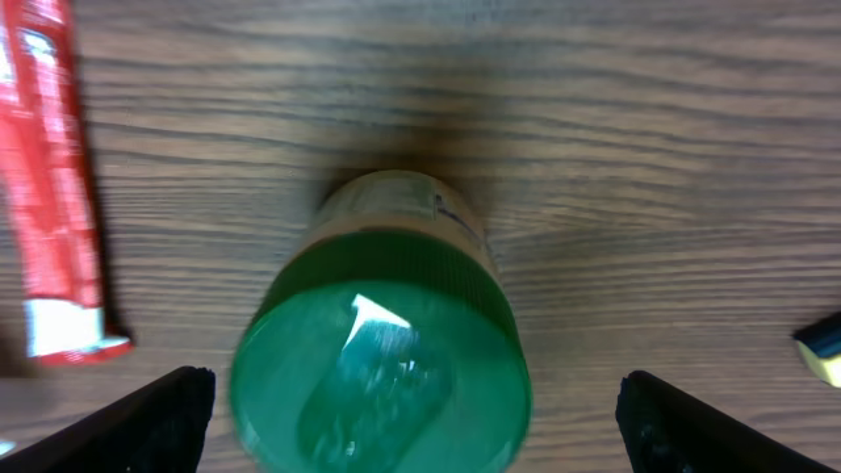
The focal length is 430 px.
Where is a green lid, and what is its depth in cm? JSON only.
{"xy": [381, 386], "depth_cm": 8.6}
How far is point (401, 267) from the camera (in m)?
0.09
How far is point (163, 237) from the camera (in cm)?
16.8
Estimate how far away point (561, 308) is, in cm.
17.7
